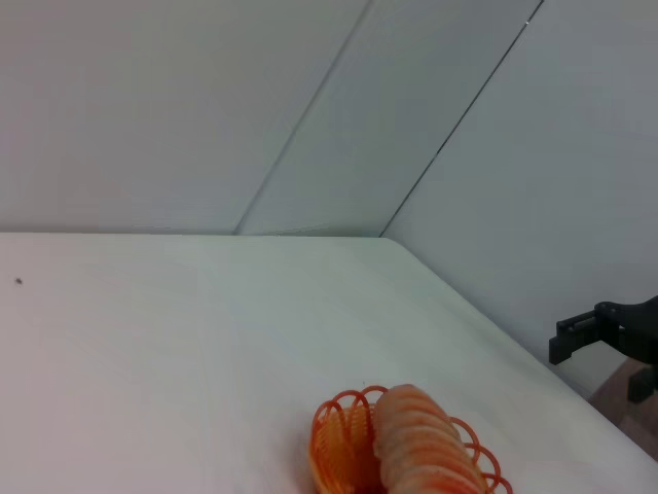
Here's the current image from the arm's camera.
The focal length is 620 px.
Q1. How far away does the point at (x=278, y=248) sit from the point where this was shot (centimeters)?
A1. 70.9 cm

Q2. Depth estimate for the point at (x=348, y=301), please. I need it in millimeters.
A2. 691 mm

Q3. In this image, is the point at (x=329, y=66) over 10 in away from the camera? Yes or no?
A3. yes

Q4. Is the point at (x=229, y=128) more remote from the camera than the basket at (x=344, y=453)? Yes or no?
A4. yes

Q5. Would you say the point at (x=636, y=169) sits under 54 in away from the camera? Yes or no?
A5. yes

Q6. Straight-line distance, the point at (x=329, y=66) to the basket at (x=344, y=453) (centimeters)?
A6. 35.5 cm

